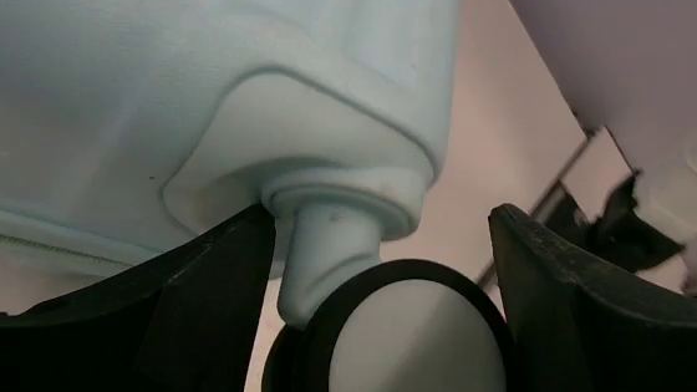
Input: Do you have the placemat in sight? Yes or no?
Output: No.
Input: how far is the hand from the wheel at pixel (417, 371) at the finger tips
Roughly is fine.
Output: 2 inches.
